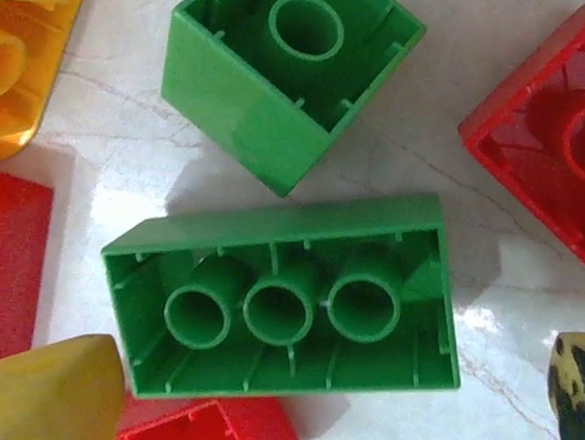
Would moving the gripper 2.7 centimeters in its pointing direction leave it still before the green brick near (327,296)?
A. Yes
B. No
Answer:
B. No
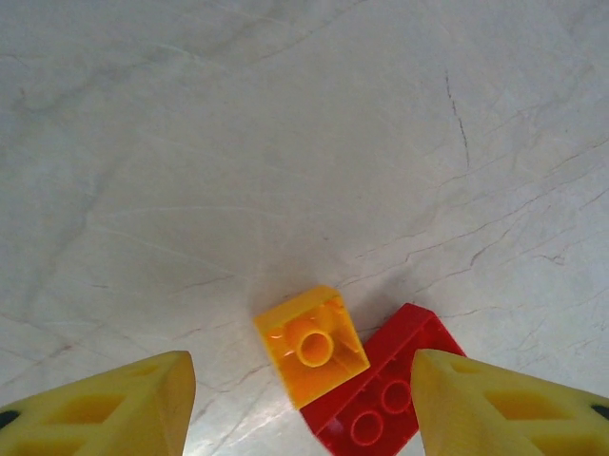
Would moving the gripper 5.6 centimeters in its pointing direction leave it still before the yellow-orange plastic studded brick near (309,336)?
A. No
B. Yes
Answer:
A. No
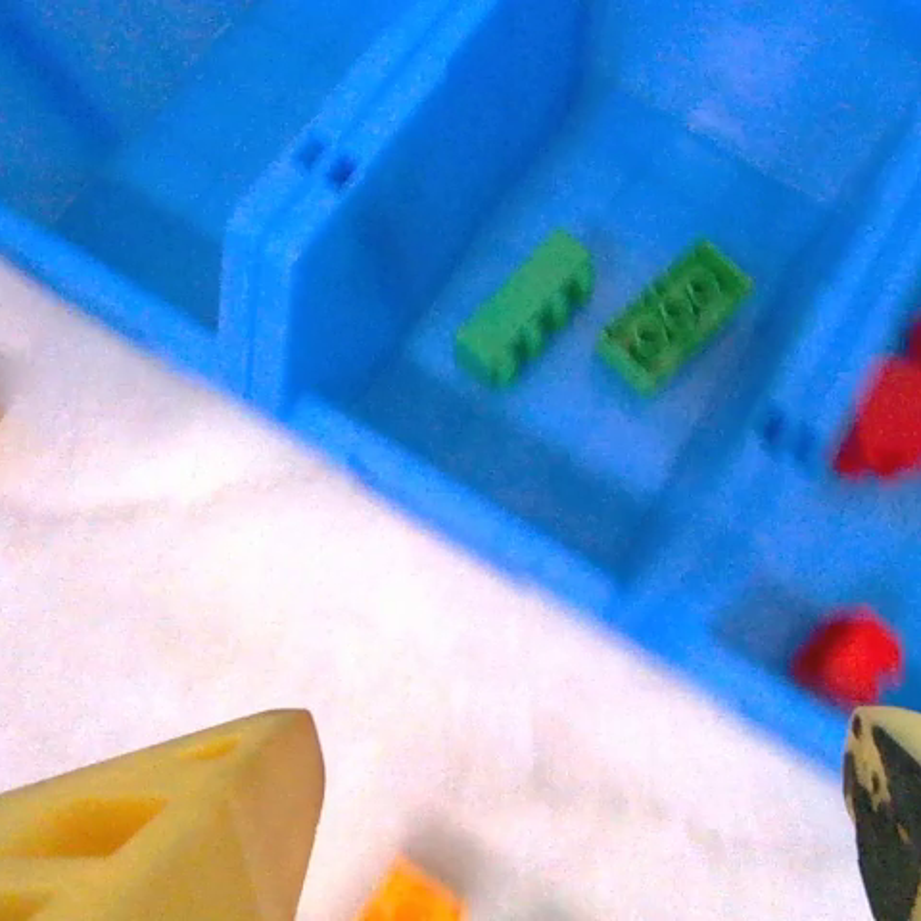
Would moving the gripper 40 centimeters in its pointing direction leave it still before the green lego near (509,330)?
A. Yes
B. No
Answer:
B. No
